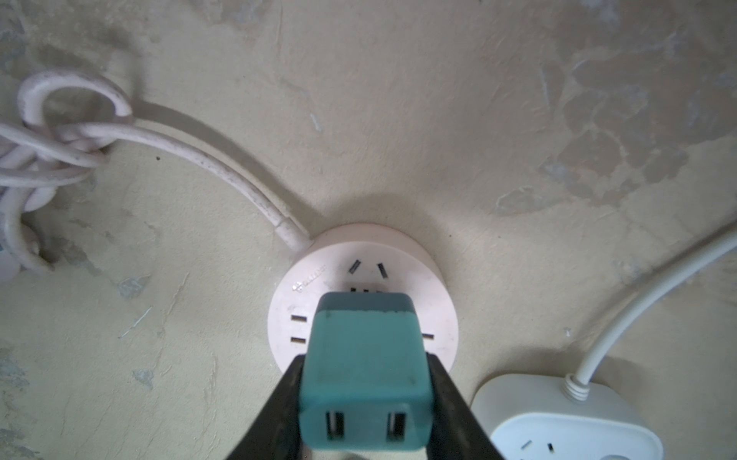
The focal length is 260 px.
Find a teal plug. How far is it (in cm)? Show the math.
Position in the image: (367, 398)
Opposite edges: (302, 370), (429, 371)
Span in pixels = √((429 - 302)² + (371 - 370)²) = 127 px
Physical span ≈ 3.9 cm
Distance from the camera = focal length · physical span / span in pixels = 260 · 3.9 / 127 = 8.0 cm
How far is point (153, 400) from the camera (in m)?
0.196
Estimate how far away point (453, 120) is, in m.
0.132
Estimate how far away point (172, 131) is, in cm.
14.2
